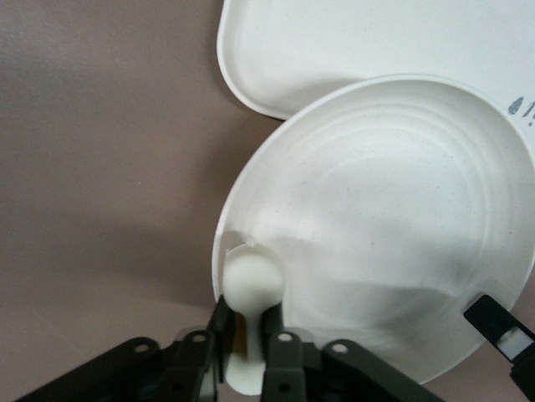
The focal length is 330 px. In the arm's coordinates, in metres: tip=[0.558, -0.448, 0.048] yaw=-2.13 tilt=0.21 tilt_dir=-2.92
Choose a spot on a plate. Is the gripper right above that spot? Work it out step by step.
Plate: at (390, 194)
Where the gripper would land: (249, 327)
Offset right in the image ≈ 0.097 m
Offset up in the image ≈ 0.055 m
Image right, in the arm's axes = (cos(yaw), sin(yaw)) = (cos(-2.13), sin(-2.13)) = (-0.531, -0.848)
Image up, in the arm's axes = (-sin(yaw), cos(yaw)) = (0.848, -0.531)
Move = offset right * image right + offset up * image up = 0.097 * (-0.531, -0.848) + 0.055 * (0.848, -0.531) = (-0.005, -0.111) m
Target = tip + move = (0.558, -0.448) + (-0.005, -0.111) = (0.553, -0.559) m
Distance to move = sqrt((-0.005)^2 + (-0.111)^2) = 0.111 m
Lined up (within 0.02 m)? 0.111 >= 0.02, so no
